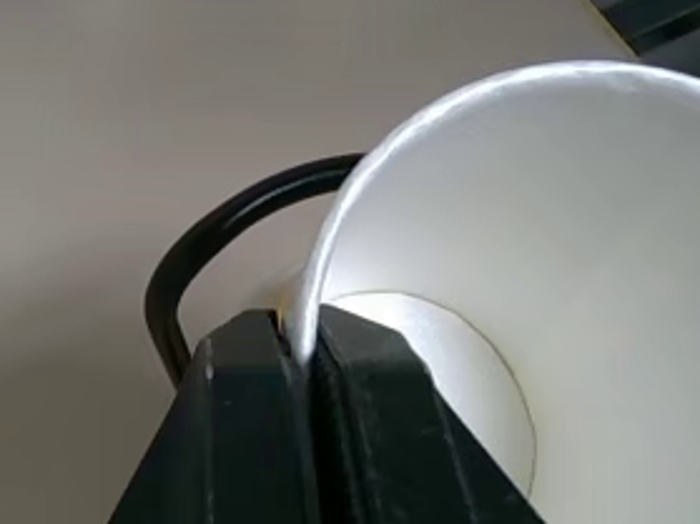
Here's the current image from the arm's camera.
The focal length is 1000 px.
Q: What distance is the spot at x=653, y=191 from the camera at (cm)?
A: 11.1 centimeters
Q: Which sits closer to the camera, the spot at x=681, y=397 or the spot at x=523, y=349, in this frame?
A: the spot at x=681, y=397
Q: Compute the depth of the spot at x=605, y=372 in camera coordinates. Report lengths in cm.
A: 14.4 centimeters
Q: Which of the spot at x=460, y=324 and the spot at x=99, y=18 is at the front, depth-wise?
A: the spot at x=460, y=324
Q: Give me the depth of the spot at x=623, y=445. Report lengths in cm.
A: 14.3 centimeters
